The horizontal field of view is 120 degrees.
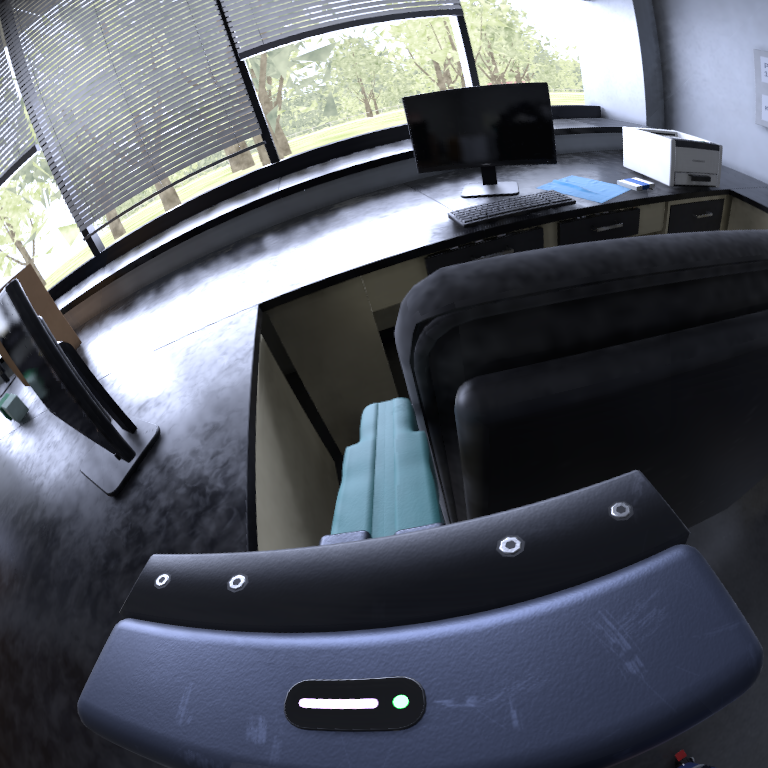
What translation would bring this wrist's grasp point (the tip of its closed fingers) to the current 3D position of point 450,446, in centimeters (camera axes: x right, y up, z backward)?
(2.7, -1.3, -1.3)

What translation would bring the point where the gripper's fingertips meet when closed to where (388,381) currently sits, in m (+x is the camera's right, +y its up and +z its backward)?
(0.013, 0.025, -1.170)

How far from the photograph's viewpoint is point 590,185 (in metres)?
1.149

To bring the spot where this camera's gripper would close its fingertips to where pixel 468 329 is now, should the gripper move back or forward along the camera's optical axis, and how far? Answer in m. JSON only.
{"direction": "back", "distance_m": 0.037}

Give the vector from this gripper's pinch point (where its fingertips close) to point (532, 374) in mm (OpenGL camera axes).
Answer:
(41, 18, 50)

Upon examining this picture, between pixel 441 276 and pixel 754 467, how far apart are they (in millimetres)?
365

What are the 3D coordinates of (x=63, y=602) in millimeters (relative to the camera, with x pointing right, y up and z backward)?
(-586, -400, -397)

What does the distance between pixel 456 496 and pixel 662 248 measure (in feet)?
0.559

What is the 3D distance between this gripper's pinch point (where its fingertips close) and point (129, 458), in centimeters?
50.3

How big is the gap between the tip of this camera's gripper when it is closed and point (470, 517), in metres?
0.067

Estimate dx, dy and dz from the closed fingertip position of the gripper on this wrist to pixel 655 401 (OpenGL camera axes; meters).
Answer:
(0.092, 0.009, 0.049)

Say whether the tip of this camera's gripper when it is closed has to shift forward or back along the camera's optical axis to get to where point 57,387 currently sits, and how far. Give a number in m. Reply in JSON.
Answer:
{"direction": "forward", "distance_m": 0.241}

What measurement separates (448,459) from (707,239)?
0.522 ft

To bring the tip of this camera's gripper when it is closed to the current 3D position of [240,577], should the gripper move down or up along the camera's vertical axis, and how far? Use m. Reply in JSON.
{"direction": "down", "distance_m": 0.022}

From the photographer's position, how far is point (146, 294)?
4.807ft

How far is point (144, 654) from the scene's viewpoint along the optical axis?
0.043 m

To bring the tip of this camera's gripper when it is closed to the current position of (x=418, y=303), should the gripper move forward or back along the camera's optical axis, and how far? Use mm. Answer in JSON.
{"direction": "back", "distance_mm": 36}

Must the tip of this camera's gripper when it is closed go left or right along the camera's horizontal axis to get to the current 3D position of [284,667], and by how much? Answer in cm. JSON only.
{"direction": "left", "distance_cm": 1.8}

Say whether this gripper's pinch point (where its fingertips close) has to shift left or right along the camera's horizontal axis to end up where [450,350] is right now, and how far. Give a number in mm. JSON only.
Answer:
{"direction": "right", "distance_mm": 19}

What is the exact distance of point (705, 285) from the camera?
0.101m
